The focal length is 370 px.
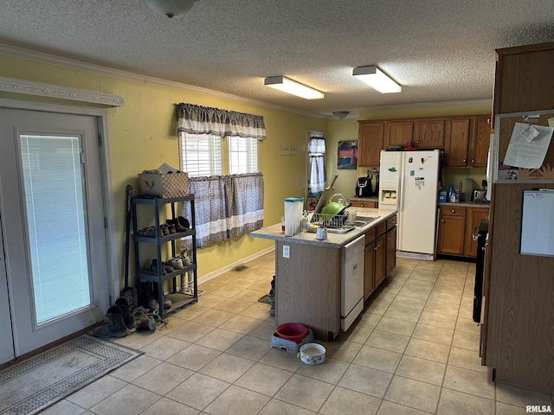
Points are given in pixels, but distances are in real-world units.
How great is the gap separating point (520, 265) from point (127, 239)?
3.28m

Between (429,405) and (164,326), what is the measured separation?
231 centimetres

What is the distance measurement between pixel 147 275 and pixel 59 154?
1.35 metres

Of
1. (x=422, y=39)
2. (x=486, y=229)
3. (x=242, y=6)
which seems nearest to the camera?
(x=242, y=6)

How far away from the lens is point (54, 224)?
3.09 meters

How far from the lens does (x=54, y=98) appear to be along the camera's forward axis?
2996 mm

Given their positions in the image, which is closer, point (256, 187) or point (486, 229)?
point (486, 229)

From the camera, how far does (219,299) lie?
4.13 metres

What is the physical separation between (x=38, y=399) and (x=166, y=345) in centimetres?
95

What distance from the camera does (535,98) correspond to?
89.1 inches

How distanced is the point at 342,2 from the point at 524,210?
5.49 feet

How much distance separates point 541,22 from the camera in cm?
233

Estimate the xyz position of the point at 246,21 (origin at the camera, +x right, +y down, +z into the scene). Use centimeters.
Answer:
(-19, -113, 227)

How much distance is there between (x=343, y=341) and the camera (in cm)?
318

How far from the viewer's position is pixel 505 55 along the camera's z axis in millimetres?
2305

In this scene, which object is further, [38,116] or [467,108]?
[467,108]

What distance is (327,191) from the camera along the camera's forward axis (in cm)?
370

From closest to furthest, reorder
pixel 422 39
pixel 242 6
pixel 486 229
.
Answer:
1. pixel 242 6
2. pixel 422 39
3. pixel 486 229

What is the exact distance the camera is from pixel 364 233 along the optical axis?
3590 millimetres

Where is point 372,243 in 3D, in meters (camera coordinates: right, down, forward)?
(0.99, 0.37, 3.85)

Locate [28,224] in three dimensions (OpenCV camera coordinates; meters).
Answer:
(-1.93, 0.13, 2.90)

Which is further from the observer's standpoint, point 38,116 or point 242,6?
point 38,116

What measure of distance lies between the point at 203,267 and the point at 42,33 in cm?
301
